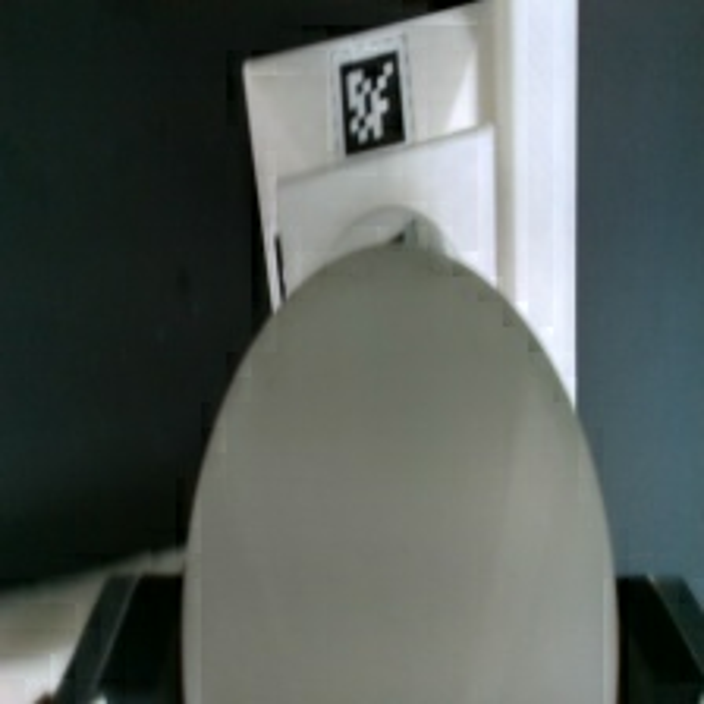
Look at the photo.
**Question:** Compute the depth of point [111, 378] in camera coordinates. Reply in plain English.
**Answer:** Measured from the camera, point [111, 378] is 20.0 centimetres away.

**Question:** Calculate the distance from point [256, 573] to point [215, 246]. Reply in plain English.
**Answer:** The distance of point [256, 573] from point [215, 246] is about 13.7 centimetres.

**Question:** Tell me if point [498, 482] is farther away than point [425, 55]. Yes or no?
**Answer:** No

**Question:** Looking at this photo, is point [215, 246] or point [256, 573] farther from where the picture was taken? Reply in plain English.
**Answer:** Between point [215, 246] and point [256, 573], the greater distance from the camera belongs to point [215, 246].

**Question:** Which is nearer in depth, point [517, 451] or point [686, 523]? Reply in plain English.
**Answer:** The nearer to the camera, of point [517, 451] and point [686, 523], is point [517, 451].

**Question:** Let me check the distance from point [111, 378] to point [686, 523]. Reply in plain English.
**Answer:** Point [686, 523] lies at a distance from point [111, 378] of about 24.9 centimetres.

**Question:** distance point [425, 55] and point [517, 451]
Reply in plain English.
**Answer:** The 3D distance between point [425, 55] and point [517, 451] comes to 11.8 centimetres.

